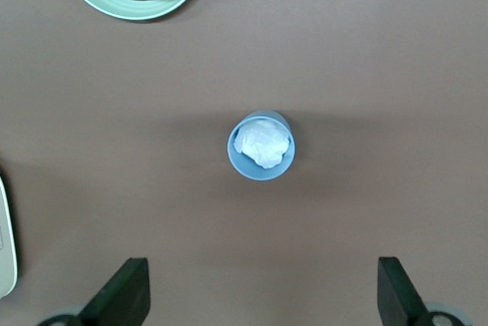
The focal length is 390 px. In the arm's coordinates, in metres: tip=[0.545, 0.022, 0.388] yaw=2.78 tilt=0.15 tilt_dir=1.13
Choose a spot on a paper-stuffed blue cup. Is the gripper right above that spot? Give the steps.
Paper-stuffed blue cup: pixel (262, 139)
Going straight down, the gripper lands at: (284, 97)
Error right in the image ≈ -0.028 m
Error up in the image ≈ -0.042 m
Image right, in the arm's axes = (cos(yaw), sin(yaw)) = (cos(2.78), sin(2.78)) = (-0.935, 0.354)
Image up, in the arm's axes = (-sin(yaw), cos(yaw)) = (-0.354, -0.935)
Move = error right · image right + error up · image up = -0.028 · (-0.935, 0.354) + (-0.042) · (-0.354, -0.935) = (0.041, 0.029) m
Target = tip + move = (0.545, 0.022) + (0.041, 0.029) = (0.586, 0.051) m
Length of the move = √(0.041² + 0.029²) = 0.050 m
Lined up (within 0.02 m)? 0.050 ≥ 0.02, so no
